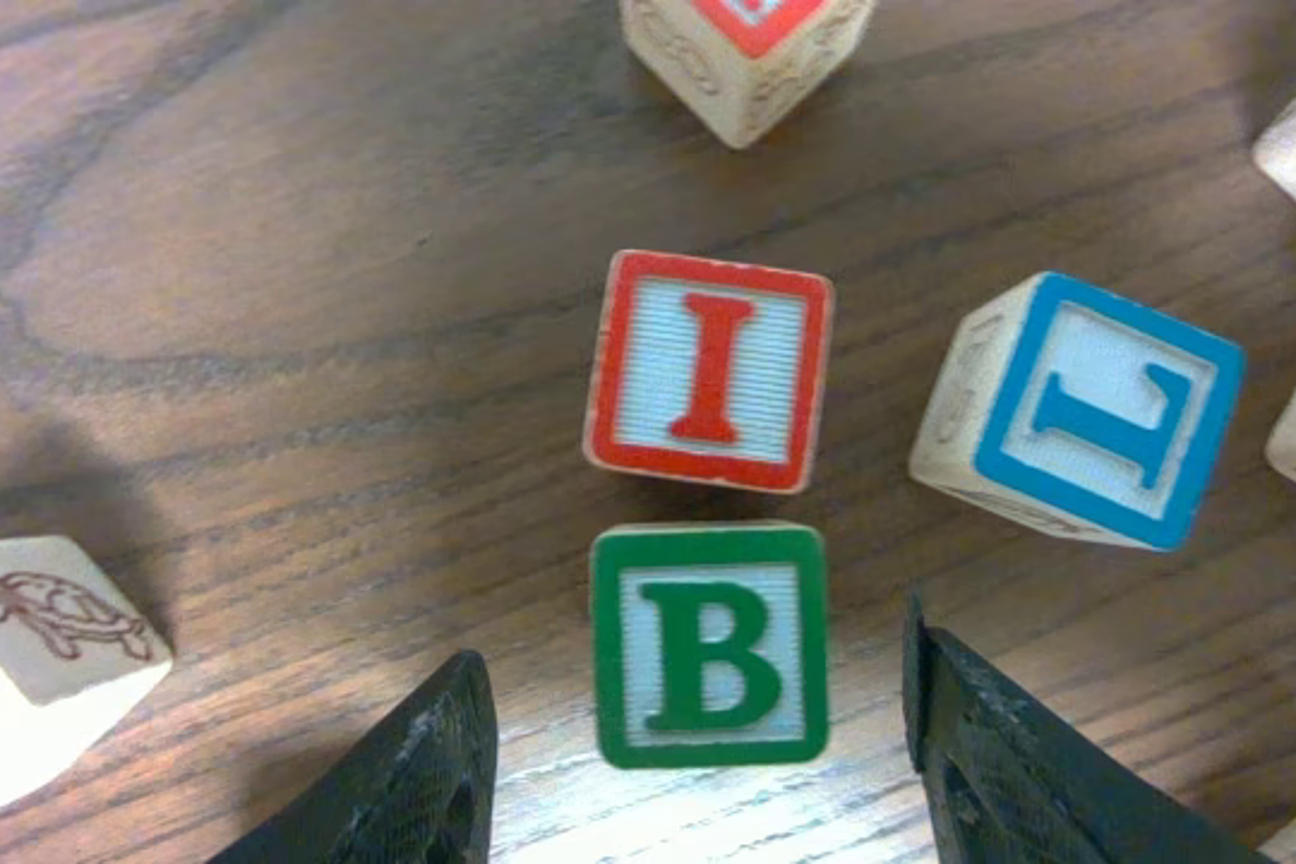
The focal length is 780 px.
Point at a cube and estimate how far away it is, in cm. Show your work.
Location: (704, 589)
Edges: (706, 524), (713, 764)
Span in pixels = √((713 − 706)² + (764 − 524)²) = 240 px
Real span ≈ 3.0 cm
Distance from the camera = focal length × real span / span in pixels = 780 × 3.0 / 240 = 9.8 cm
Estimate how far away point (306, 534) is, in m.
0.131
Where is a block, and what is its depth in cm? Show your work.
Location: (716, 327)
Edges: (597, 356), (823, 387)
Span in pixels = √((823 − 597)² + (387 − 356)²) = 228 px
Real span ≈ 3.0 cm
Distance from the camera = focal length × real span / span in pixels = 780 × 3.0 / 228 = 10.3 cm
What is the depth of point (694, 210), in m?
0.136
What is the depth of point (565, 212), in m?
0.136
